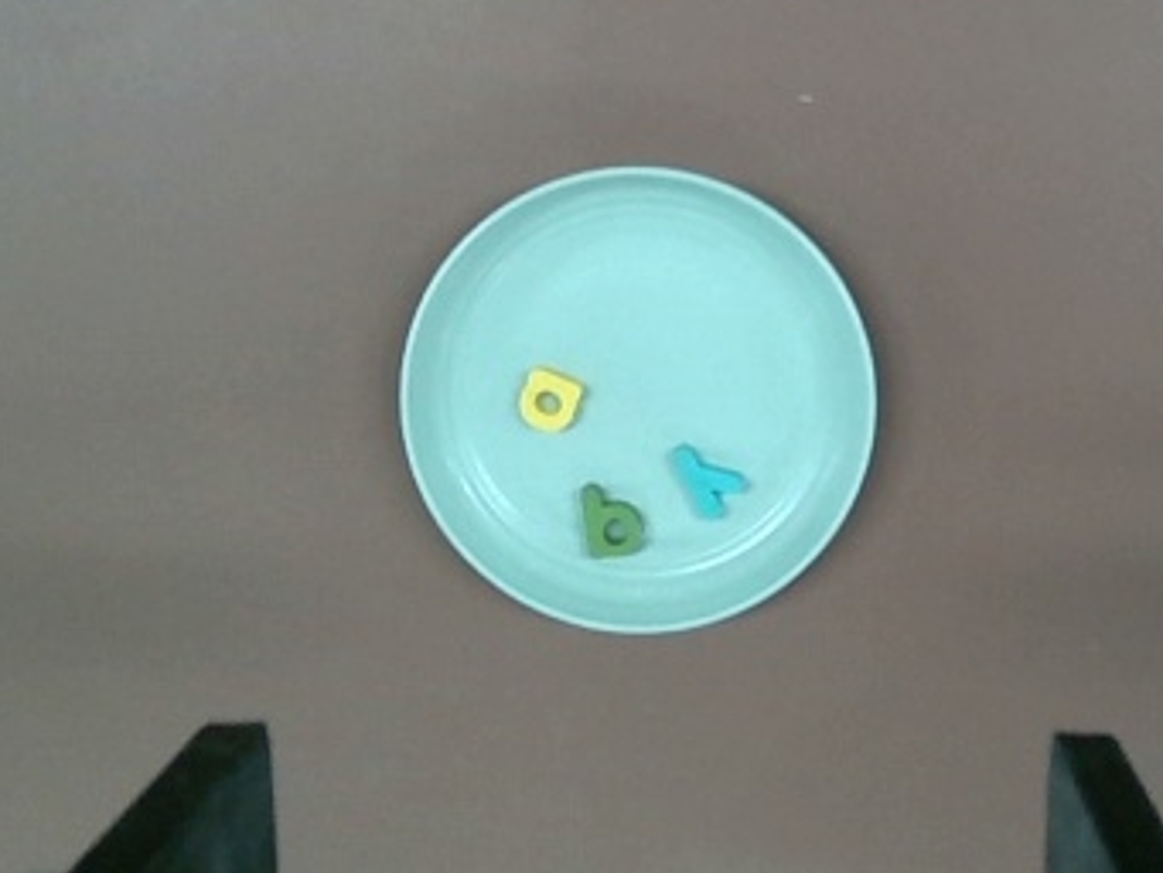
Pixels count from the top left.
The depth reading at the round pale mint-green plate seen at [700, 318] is 56.7 cm.
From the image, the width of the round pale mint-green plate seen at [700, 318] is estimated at 19.9 cm.
